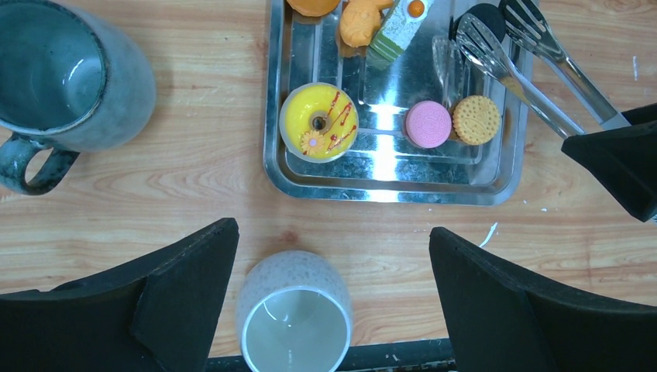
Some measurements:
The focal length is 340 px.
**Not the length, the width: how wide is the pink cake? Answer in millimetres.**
46 mm.

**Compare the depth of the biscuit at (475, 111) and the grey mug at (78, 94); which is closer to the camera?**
The grey mug.

